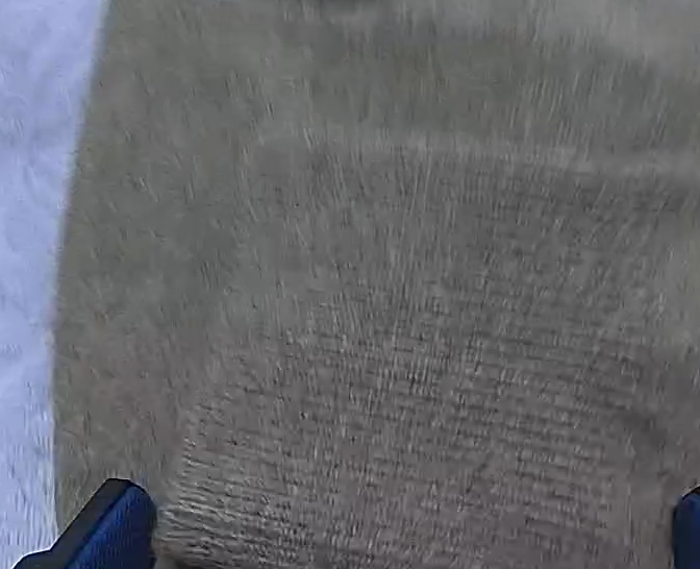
What's the depth to the grey-brown knit sweater located at [564, 241]? Roughly is fine.
Answer:
Looks like 5 inches.
What is the Euclidean distance between the grey-brown knit sweater located at [564, 241] and the spot at pixel [443, 318]? Roughly is fine.
Answer:
I'd say 1 inch.
The spot at pixel [672, 8] is further than the spot at pixel [658, 538] by how much? Roughly is fine.
Answer:
The spot at pixel [672, 8] sits 1 inch further back.
Find which of the spot at pixel [668, 530] and the spot at pixel [645, 109] lies farther from the camera.
Answer:
It would be the spot at pixel [645, 109].
Estimate depth: the spot at pixel [443, 318]. Roughly is fine.
Answer:
Roughly 4 inches.
Could you estimate how far the spot at pixel [381, 396] is from the camera? Roughly is fine.
Answer:
It's roughly 4 inches from the lens.
Along the viewing direction, how far away is the spot at pixel [275, 443]? Roughly is fine.
Answer:
Roughly 4 inches.
